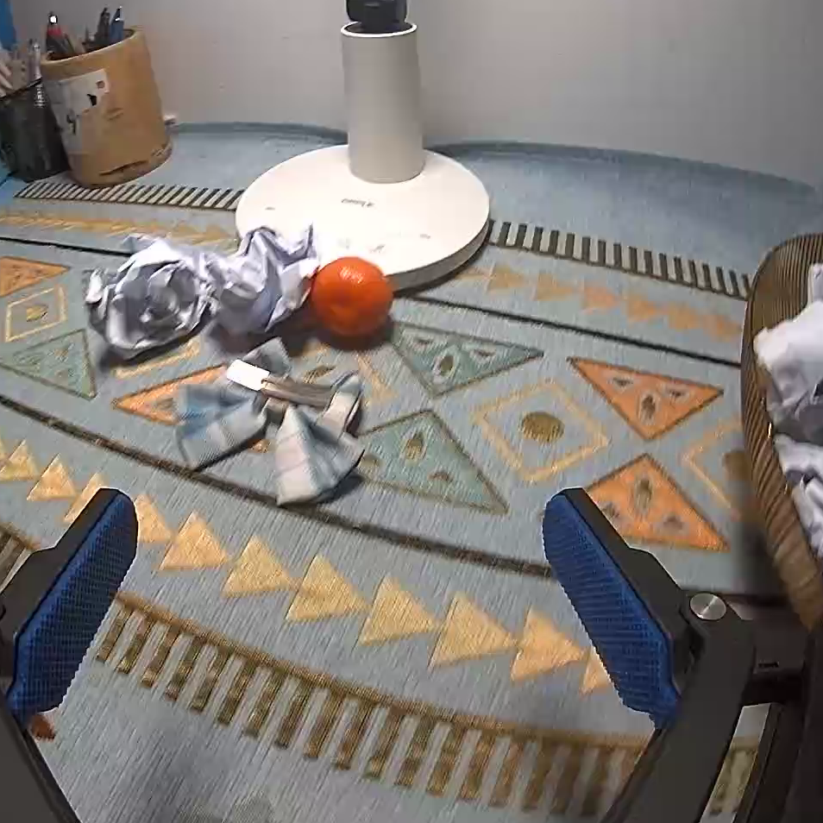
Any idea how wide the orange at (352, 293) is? 0.04 meters wide.
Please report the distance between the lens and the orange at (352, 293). The camera is 0.24 meters from the orange at (352, 293).
